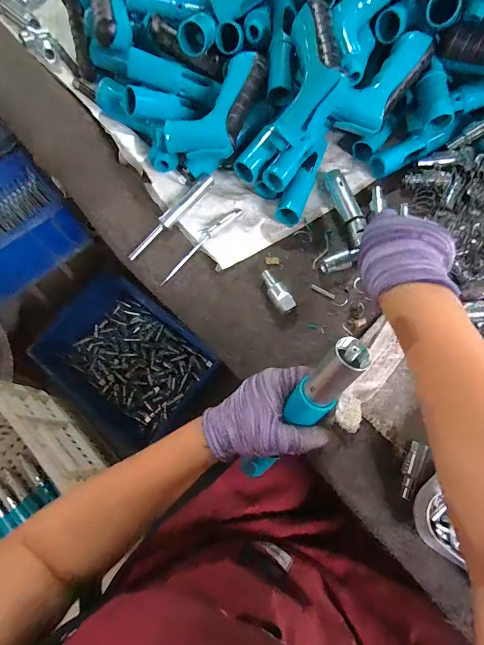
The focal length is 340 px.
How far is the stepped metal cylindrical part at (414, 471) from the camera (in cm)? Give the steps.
Edges: (422, 444), (408, 501)
Physical size: about 5.4 cm
Size in pixels = sqrt((422 - 408)^2 + (501 - 444)^2) = 59 px
Distance = focal length * physical size / size in pixels = 340 * 5.4 / 59 = 31.1 cm
